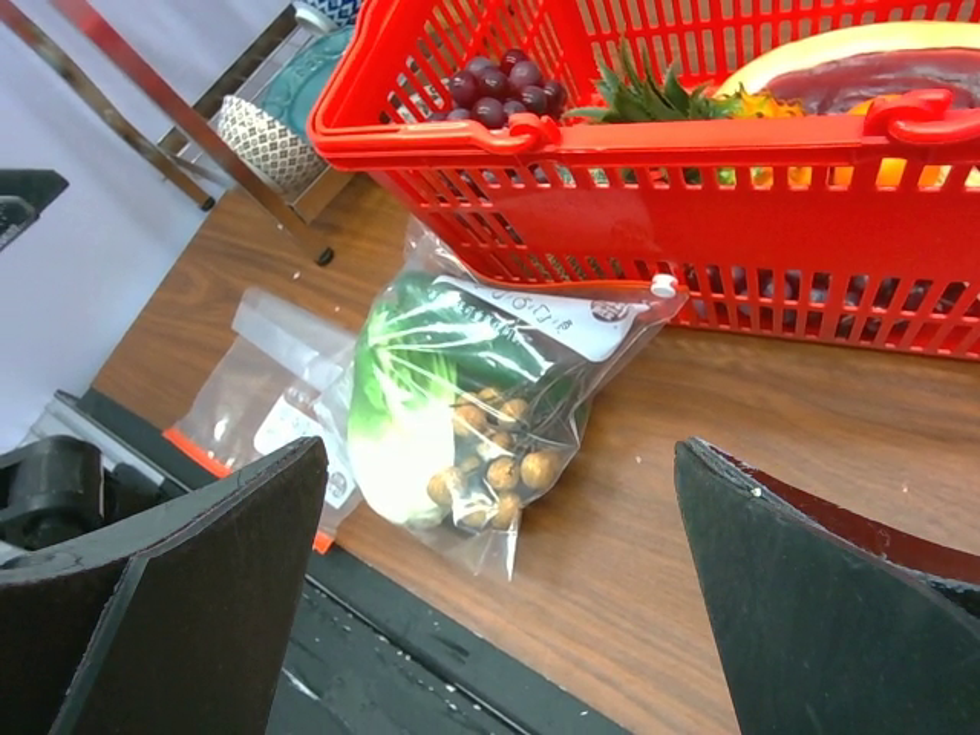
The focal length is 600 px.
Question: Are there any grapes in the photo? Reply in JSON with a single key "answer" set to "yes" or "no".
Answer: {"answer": "yes"}

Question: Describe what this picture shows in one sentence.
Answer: A gripper's two dark jaws reach over a wooden surface holding a clear bag of leafy greens and walnut-like items, an emptier clear bag, and a red plastic basket of fruit.

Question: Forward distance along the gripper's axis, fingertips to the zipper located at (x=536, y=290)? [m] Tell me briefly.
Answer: About 0.226 m, forward only.

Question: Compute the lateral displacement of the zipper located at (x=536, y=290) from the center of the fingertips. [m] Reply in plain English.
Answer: 0.024 m right to line up with the zipper located at (x=536, y=290).

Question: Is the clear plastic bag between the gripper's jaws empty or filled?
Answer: Filled

